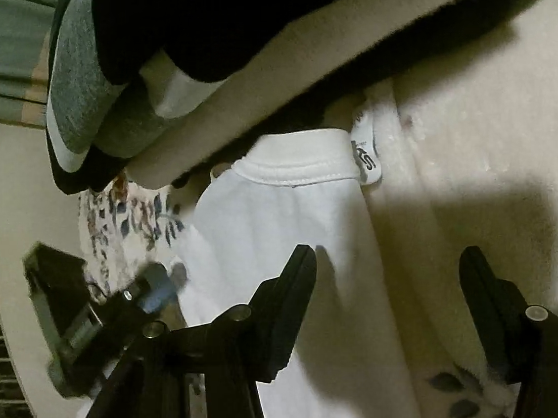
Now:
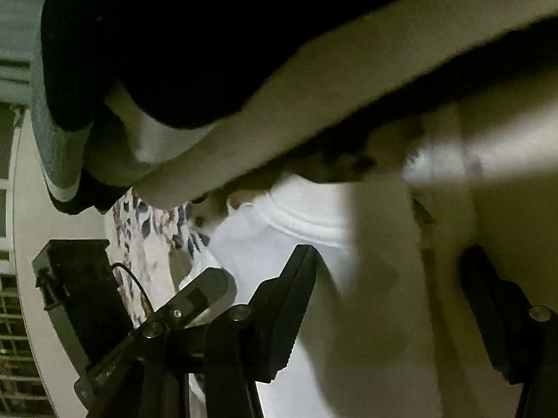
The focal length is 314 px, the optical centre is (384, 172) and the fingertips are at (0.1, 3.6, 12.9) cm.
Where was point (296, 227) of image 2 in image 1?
[265, 175]
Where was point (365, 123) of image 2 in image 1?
[319, 103]
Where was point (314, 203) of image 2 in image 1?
[279, 149]
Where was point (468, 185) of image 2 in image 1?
[403, 135]
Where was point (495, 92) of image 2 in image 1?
[416, 68]
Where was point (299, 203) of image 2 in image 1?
[268, 153]
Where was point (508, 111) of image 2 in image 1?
[428, 79]
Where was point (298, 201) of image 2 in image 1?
[267, 151]
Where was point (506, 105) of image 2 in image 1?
[425, 75]
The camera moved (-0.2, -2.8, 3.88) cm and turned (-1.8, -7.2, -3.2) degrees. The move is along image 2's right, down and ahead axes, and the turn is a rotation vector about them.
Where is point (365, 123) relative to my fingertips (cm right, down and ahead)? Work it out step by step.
Same point in image 1: (319, 103)
Lens distortion: too large to triangulate
Depth ≈ 14.1 cm
Right of the camera = (x − centre x) × depth / focal length = (365 − 384) × 14.1 / 314 = -0.9 cm
Down from the camera = (y − centre y) × depth / focal length = (123 − 172) × 14.1 / 314 = -2.2 cm
From the fingertips = (right, down, depth) − fingertips = (-0.9, -2.2, 14.1) − (0.1, 3.6, 12.9) = (-1.0, -5.8, 1.2) cm
Between the fingers? no
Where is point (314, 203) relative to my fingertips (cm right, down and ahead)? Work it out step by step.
Same point in image 1: (279, 149)
Lens distortion: small
Corrected for the turn = (279, 149) rotated by (1.8, 7.2, 3.2) degrees = (323, 135)
Parallax in y = 135 − 203 = -68 px
Pixels from centre = 135 − 172 = -37 px
Depth = (focal length × move down − pixels from centre × move ahead) / parallax = (314 × (-2.8) − (-37) × 3.88) / (-68) = (-879.2 − (-143.56)) / (-68) = -735.64 / (-68) = 10.8 cm
Right of the camera = (x − centre x) × depth / focal length = (314 − 384) × 10.8 / 314 = -2.4 cm
Down from the camera = (y − centre y) × depth / focal length = (203 − 172) × 10.8 / 314 = 1.1 cm
From the fingertips = (right, down, depth) − fingertips = (-2.4, 1.1, 10.8) − (0.1, 3.6, 12.9) = (-2.5, -2.5, -2.1) cm
Between the fingers? no
